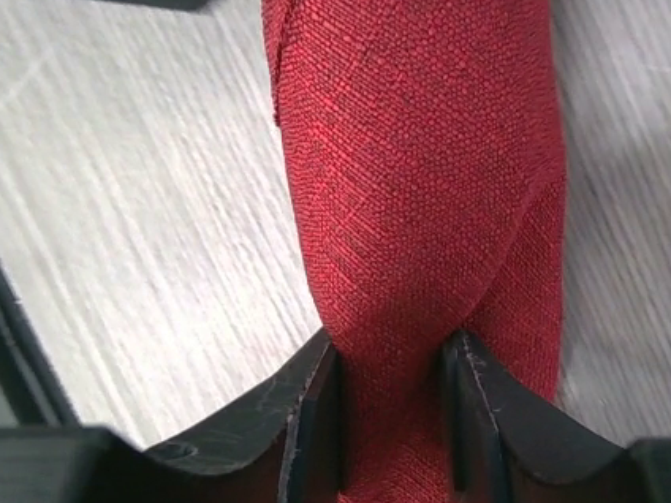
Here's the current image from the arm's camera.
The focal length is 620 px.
What advance is still needed to bring the fingertips level with the dark red cloth napkin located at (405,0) (metres)?
0.019

how much to nudge the hand left or right for the dark red cloth napkin
(Unit: metres) Count right as positive.
0.002

